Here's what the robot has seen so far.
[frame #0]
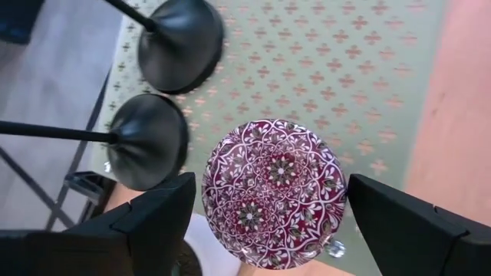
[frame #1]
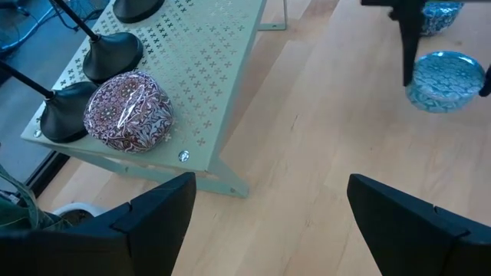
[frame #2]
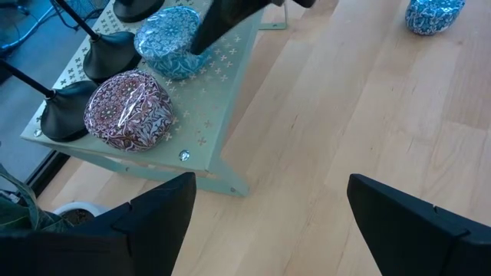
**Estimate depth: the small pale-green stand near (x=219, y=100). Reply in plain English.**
Around 21.8 centimetres.

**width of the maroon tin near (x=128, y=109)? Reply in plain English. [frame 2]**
Close to 6.5 centimetres.

